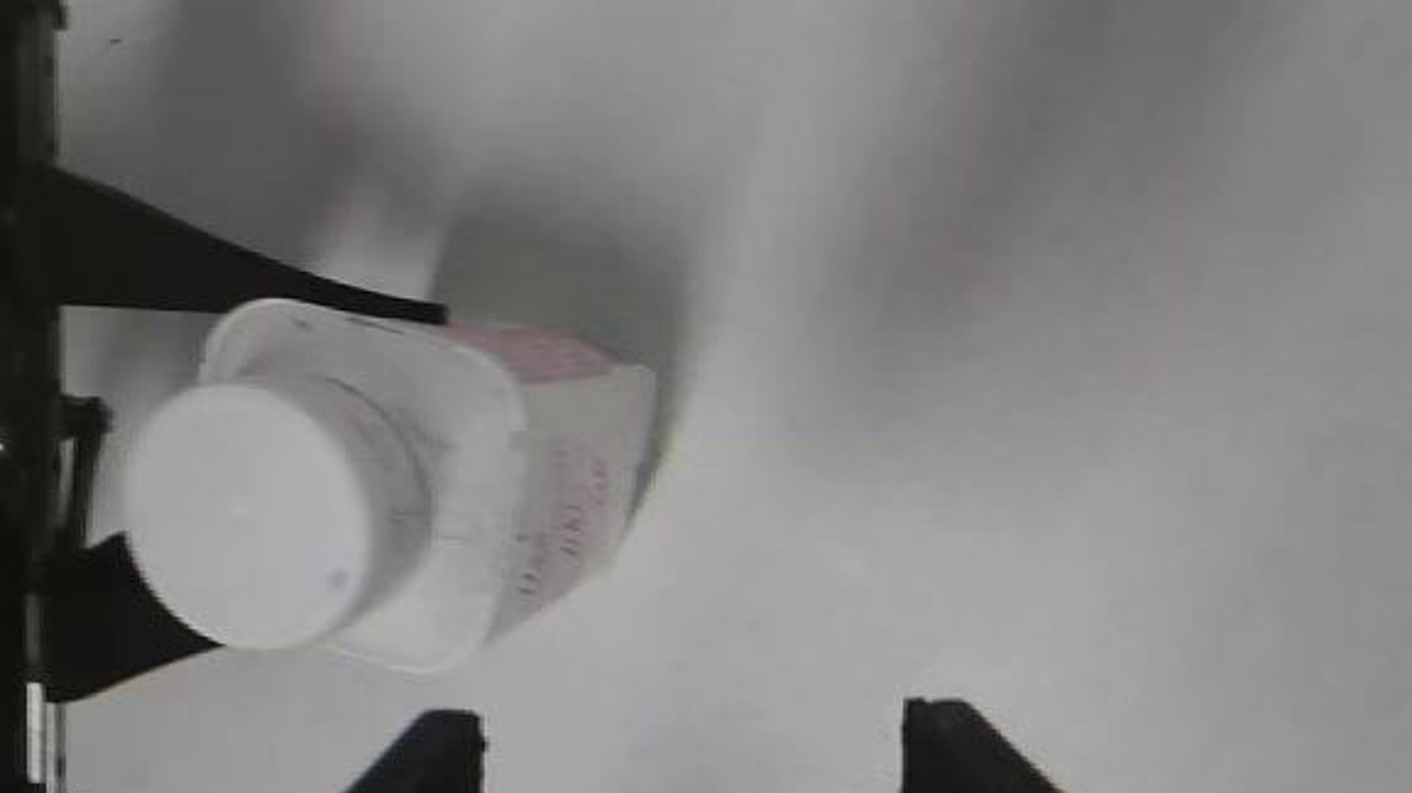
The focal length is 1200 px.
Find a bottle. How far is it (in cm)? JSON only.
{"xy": [515, 502], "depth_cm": 19.6}
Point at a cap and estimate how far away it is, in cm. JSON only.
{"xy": [253, 507], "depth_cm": 17.0}
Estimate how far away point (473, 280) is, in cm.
28.6
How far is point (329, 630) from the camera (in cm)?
17.1
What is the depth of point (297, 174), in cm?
29.1
